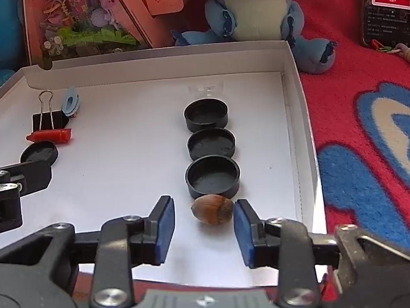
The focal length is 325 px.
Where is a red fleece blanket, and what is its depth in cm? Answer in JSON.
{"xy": [406, 119], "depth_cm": 22.5}
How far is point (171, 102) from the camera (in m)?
0.284
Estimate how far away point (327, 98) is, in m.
0.263
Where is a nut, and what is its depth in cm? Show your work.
Location: (213, 209)
Edge pixels: (210, 226), (212, 194)
Size in the image = sqrt((212 - 210)**2 + (226 - 194)**2) = 32 px
Physical size ~ 1.8 cm
Depth = focal length * physical size / size in the image = 325 * 1.8 / 32 = 18.3 cm
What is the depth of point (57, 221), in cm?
19.3
